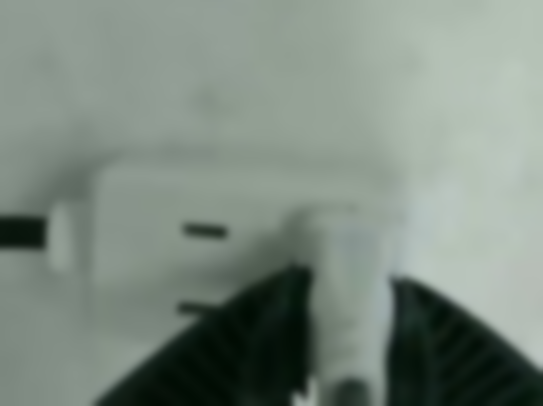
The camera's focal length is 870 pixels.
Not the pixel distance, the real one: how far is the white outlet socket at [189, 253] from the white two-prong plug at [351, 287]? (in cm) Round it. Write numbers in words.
Three centimetres
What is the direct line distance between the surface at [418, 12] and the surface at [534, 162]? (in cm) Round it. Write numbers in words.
Three centimetres
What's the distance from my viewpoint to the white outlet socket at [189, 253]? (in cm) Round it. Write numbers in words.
Fourteen centimetres
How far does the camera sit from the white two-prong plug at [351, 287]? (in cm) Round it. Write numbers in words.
Twelve centimetres
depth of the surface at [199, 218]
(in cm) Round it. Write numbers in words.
Fourteen centimetres
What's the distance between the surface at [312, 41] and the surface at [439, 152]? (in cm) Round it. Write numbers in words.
Three centimetres
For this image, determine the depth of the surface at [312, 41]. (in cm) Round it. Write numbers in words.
Fourteen centimetres
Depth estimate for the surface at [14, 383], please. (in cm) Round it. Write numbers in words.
Fifteen centimetres
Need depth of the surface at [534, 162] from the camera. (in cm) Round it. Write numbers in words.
Fourteen centimetres
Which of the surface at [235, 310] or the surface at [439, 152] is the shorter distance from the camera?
The surface at [235, 310]
